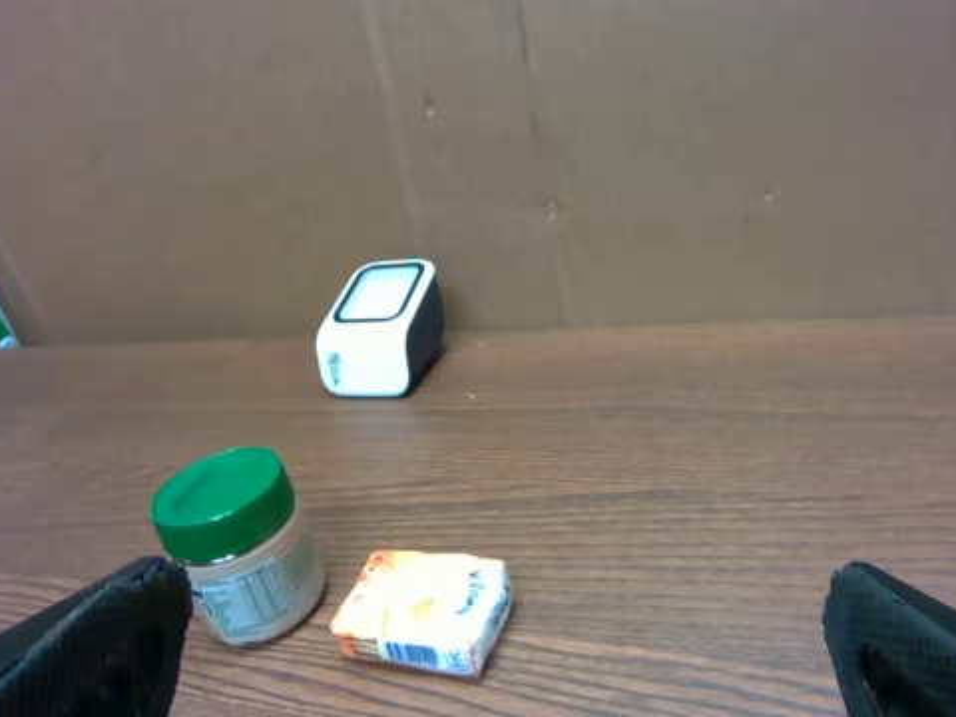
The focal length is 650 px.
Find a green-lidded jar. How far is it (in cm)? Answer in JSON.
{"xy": [228, 516], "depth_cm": 30.4}
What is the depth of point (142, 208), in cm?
76.6
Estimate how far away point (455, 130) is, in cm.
60.6
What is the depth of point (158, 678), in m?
0.085
